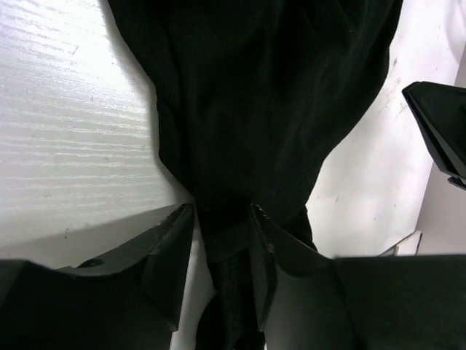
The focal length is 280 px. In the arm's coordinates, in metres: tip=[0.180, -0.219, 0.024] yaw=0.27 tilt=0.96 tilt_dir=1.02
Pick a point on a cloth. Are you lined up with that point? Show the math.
Cloth: pixel (264, 83)
Going straight down, the gripper lands at: (215, 209)
Error right in the picture ≈ 0.031 m
Error up in the picture ≈ 0.064 m
Picture right, in the arm's axes = (cos(yaw), sin(yaw)) = (cos(0.27), sin(0.27)) = (0.964, 0.267)
Picture up, in the arm's axes = (-sin(yaw), cos(yaw)) = (-0.267, 0.964)
Move = error right * picture right + error up * picture up = 0.031 * (0.964, 0.267) + 0.064 * (-0.267, 0.964) = (0.013, 0.070) m
Goal = tip + move = (0.180, -0.219) + (0.013, 0.070) = (0.193, -0.149) m
Length of the move = sqrt(0.013^2 + 0.070^2) = 0.071 m
Lined up (within 0.02 m)? 0.071 >= 0.02, so no
